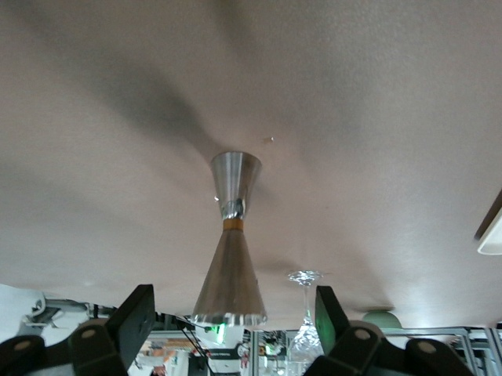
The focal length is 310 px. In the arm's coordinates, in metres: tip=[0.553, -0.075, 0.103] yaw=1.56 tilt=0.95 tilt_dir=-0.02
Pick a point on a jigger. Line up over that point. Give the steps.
Jigger: pixel (229, 251)
Going straight down, the gripper lands at: (234, 306)
Gap right in the picture ≈ -0.005 m
Gap up in the picture ≈ -0.018 m (measured in the arm's xy plane; from this camera angle, the point appears above the landing spot)
Picture right, in the arm's axes = (cos(yaw), sin(yaw)) = (cos(1.56), sin(1.56)) = (0.011, 1.000)
Picture up, in the arm's axes = (-sin(yaw), cos(yaw)) = (-1.000, 0.011)
Move = gap right · picture right + gap up · picture up = -0.005 · (0.011, 1.000) + (-0.018) · (-1.000, 0.011) = (0.018, -0.005) m
Goal = tip + move = (0.553, -0.075) + (0.018, -0.005) = (0.571, -0.080) m
Length of the move = √(0.018² + (-0.005)²) = 0.019 m
Lined up before the move (within 0.02 m)? 0.019 < 0.02, so yes
